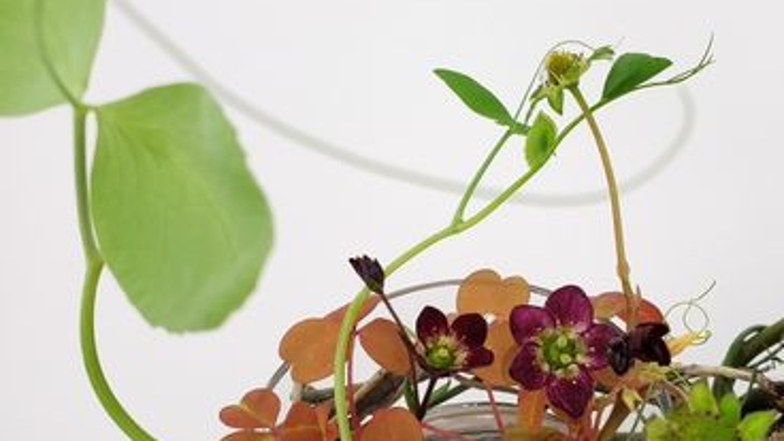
Q: Give the depth of the flower stem at pixel column 418, row 250 relative to the camera.
[A] 36.0 centimetres [B] 25.5 centimetres [C] 71.8 centimetres [D] 50.9 centimetres
A: B
